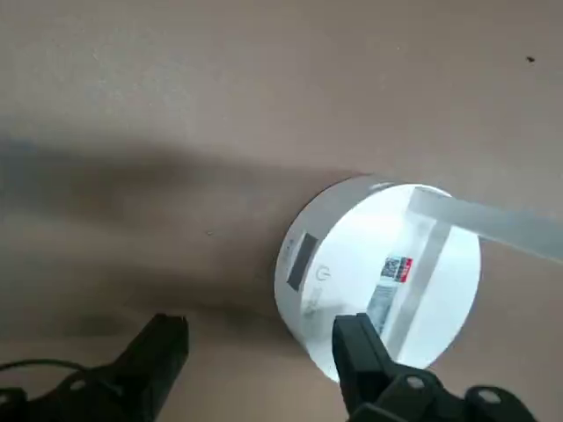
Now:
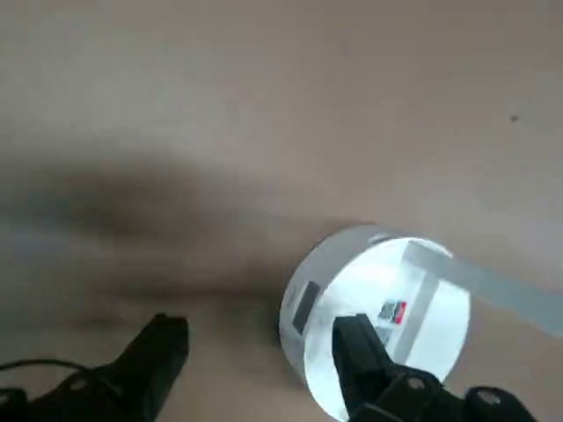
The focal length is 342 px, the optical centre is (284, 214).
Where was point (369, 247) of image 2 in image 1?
[371, 194]
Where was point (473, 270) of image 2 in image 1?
[490, 210]
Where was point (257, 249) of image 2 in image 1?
[248, 201]
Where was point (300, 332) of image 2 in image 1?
[296, 288]
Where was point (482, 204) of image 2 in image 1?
[495, 153]
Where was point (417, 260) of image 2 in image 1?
[425, 208]
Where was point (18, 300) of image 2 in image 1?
out of view
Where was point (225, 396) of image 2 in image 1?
[220, 361]
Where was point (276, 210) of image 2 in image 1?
[268, 157]
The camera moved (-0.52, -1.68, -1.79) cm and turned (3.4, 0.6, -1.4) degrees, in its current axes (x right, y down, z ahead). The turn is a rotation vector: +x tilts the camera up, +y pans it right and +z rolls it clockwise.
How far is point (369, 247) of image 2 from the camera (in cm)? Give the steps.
In image 1: (371, 194)
Lens distortion: small
With the camera's turn undone = (371, 194) rotated by (-3.4, -0.6, 1.4) degrees = (367, 216)
Disparity in y = 216 - 247 = -31 px
Pixels from centre = 216 - 214 = 2 px
Depth = (focal length * move down - pixels from centre * move ahead) / disparity = (342 * (-1.68) - 2 * (-1.79)) / (-31) = (-574.56 - (-3.58)) / (-31) = -570.98 / (-31) = 18.4 cm
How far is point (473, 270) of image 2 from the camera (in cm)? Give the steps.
In image 1: (490, 210)
Lens distortion: small
With the camera's turn undone = (490, 210) rotated by (-3.4, -0.6, 1.4) degrees = (485, 235)
Disparity in y = 235 - 270 = -35 px
Pixels from centre = 235 - 214 = 21 px
Depth = (focal length * move down - pixels from centre * move ahead) / disparity = (342 * (-1.68) - 21 * (-1.79)) / (-35) = (-574.56 - (-37.59)) / (-35) = -536.97 / (-35) = 15.3 cm
